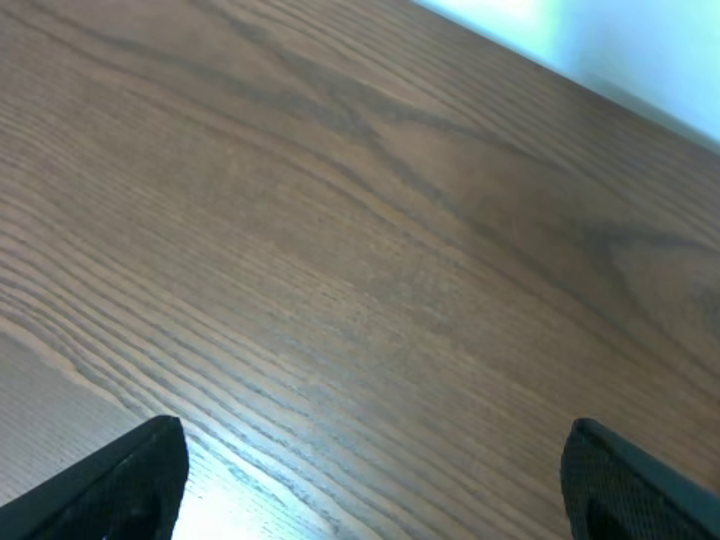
Find the distance between the point at (120,62) and the camera. Measure in inches. Roughly is fine.
14
Find the distance between the point at (80,362) and the camera. Measure in inches. Roughly is fine.
13
Find the distance between the point at (29,389) and the camera. Measure in inches. Roughly is fine.
13
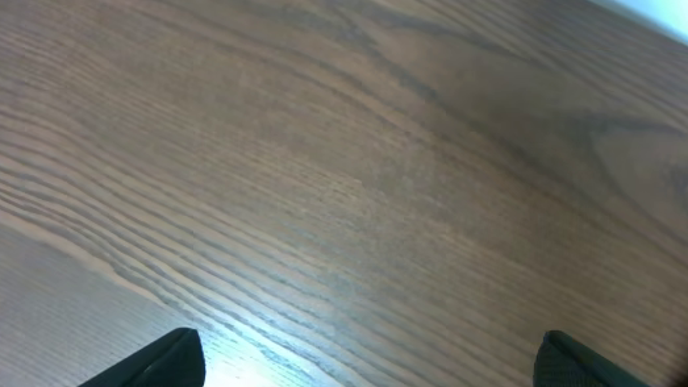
Find the distance between the point at (166,30) and the camera. Measure in inches. Roughly is fine.
14
Find the distance between the point at (329,348) and the camera. Measure in inches. Roughly is fine.
12
Find the distance between the point at (536,17) and the camera. Measure in inches. Roughly is fine.
13
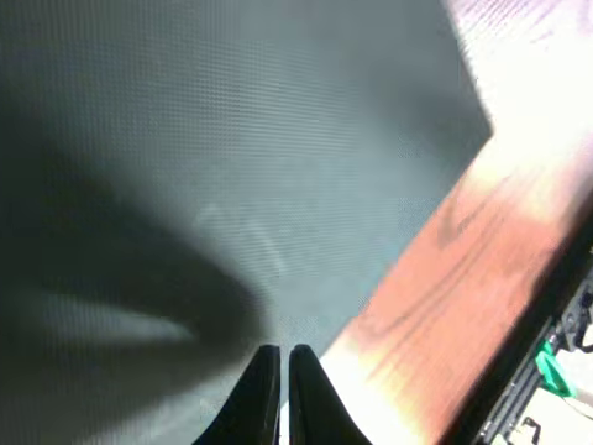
Find the distance between the point at (458,408) and the camera. Measure in inches. Roughly is fine.
14
Find the distance between the point at (442,359) and the camera. Measure in inches. Roughly is fine.
13
Find the distance between the point at (382,309) and the camera. Measure in inches. Roughly is fine.
10
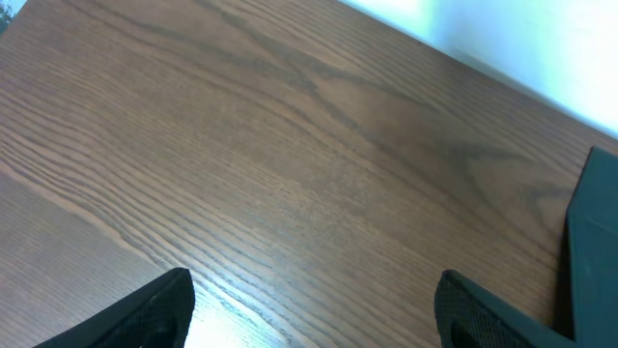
Find the distance between the point at (465,227) and the camera. Measure in inches. Roughly is fine.
13
Find the distance between the point at (603,161) and the camera. Measure in inches. Roughly is fine.
13
Find the distance between the point at (305,314) and the camera. Measure in inches. Roughly is fine.
12
